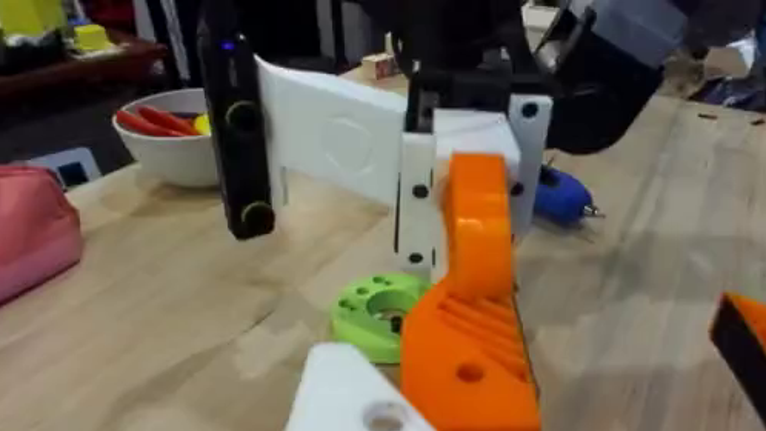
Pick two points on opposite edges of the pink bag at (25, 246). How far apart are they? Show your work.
Actual size ≈ 10.2 cm
Opposite edges: (25, 167), (25, 290)
Size in pixels = 290 - 167 = 123 px
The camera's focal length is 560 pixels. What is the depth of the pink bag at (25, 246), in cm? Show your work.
Distance from the camera = focal length * actual size / size in pixels = 560 * 10.2 / 123 = 46.4 cm
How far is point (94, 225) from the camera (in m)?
0.536
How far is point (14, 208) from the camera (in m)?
0.441
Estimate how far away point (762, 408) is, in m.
0.172
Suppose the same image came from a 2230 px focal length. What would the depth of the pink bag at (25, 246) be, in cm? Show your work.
Distance from the camera = focal length * actual size / size in pixels = 2230 * 10.2 / 123 = 184.9 cm
